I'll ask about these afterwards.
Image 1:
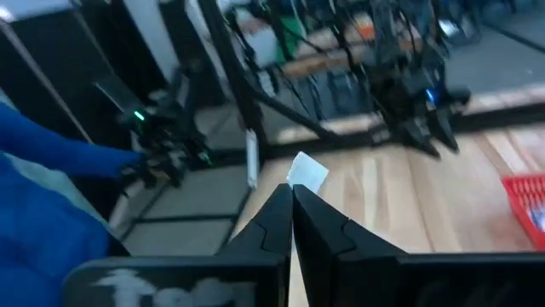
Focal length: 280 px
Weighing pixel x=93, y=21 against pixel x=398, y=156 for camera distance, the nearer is pixel x=398, y=156.
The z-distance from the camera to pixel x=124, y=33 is 2.54 m.
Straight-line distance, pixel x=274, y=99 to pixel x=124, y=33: 2.48 m.
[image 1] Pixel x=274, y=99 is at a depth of 0.72 m.
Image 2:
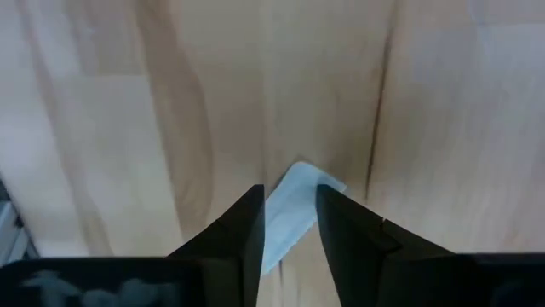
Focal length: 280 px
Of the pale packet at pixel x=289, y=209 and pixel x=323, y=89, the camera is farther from the pale packet at pixel x=289, y=209.
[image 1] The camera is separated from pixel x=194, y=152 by 0.89 m.
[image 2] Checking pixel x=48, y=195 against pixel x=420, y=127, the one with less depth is pixel x=420, y=127.
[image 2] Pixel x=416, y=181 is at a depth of 0.10 m.
